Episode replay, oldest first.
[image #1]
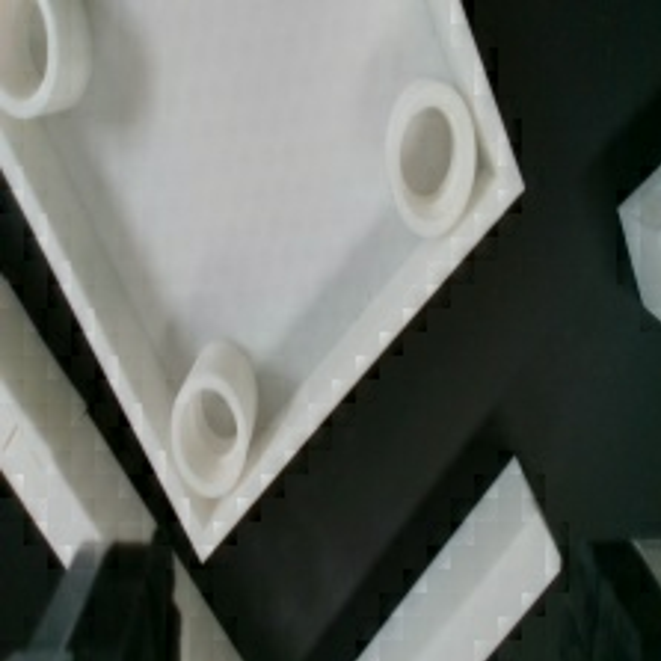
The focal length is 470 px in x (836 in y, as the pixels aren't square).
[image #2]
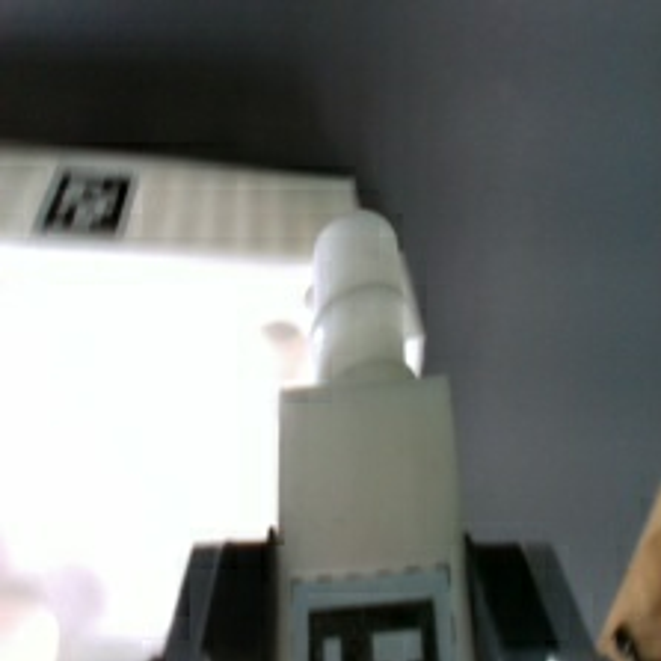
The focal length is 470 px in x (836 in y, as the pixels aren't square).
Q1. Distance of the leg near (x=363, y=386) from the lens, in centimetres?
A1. 7.9 cm

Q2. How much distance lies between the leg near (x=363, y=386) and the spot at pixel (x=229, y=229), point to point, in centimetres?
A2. 7.0 cm

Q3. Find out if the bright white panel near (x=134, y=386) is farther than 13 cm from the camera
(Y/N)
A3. Y

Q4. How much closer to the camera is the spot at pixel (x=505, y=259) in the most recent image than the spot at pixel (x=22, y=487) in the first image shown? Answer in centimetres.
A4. 3.2 cm

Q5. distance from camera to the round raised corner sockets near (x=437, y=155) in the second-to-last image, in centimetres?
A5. 20.2 cm

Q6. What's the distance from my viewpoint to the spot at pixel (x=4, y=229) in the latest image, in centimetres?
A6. 12.4 cm

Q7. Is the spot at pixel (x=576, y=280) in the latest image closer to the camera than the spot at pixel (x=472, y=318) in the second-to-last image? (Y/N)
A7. Y

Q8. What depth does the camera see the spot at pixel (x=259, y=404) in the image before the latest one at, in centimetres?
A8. 22.9 cm

